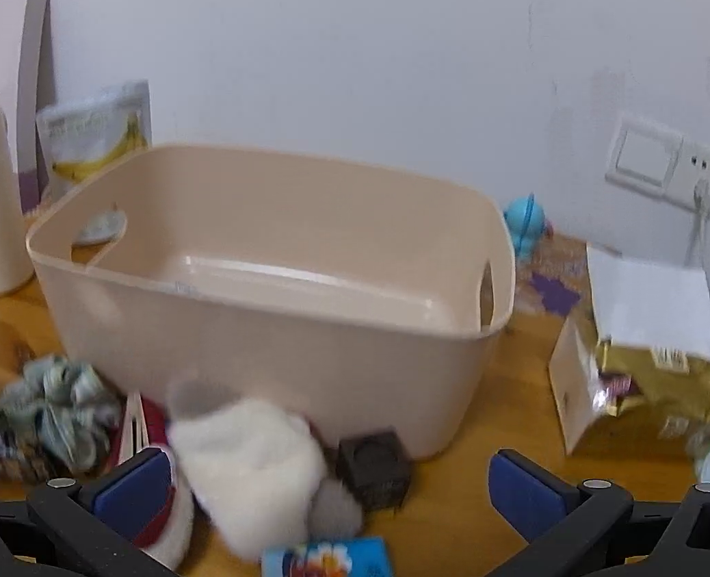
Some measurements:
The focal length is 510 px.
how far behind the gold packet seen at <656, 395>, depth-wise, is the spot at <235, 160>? approx. 121 mm
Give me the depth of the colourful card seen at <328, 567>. approx. 228 mm
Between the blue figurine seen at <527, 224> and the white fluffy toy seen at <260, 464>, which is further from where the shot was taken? the blue figurine
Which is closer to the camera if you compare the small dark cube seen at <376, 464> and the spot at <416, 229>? the small dark cube seen at <376, 464>
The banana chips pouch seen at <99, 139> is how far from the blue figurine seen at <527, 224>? approx. 452 mm
